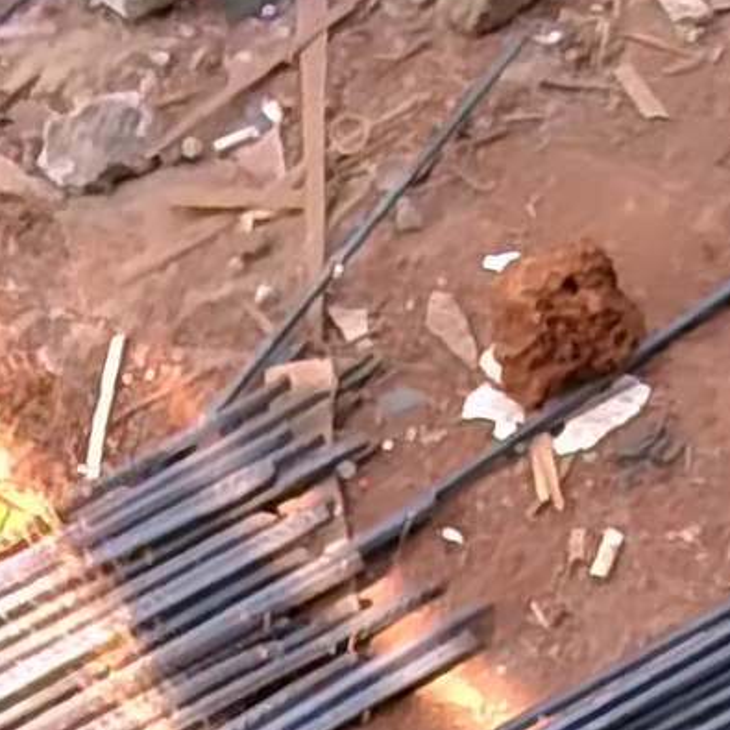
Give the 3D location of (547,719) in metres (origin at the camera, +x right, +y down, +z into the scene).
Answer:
(0.077, 0.150, 0.548)

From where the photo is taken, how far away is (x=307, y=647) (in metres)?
0.63

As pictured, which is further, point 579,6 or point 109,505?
point 579,6

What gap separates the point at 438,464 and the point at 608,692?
0.18 meters

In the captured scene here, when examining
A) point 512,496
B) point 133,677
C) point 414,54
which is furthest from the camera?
point 414,54

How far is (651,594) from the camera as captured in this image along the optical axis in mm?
656

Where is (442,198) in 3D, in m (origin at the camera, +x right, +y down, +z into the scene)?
(0.047, -0.100, 0.800)

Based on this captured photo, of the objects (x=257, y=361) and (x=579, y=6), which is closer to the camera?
(x=257, y=361)

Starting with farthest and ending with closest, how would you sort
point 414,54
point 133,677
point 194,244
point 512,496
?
point 414,54 → point 194,244 → point 512,496 → point 133,677

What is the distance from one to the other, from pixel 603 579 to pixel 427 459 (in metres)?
0.11

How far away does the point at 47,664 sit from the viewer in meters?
0.61

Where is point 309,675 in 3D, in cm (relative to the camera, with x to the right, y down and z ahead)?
(-2.6, 14.7, 61.9)

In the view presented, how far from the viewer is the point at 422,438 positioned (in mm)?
708

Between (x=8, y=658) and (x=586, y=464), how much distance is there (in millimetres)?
309

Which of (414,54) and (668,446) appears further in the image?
(414,54)

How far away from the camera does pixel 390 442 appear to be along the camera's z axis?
708 mm

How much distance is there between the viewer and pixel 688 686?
0.56m

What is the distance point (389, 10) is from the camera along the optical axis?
893mm

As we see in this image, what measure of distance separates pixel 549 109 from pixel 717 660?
400 millimetres

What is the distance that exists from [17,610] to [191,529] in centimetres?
9.0

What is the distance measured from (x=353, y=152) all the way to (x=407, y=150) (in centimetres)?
3.3

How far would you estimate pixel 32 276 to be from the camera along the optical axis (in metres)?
0.76

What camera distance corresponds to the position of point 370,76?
33.67 inches
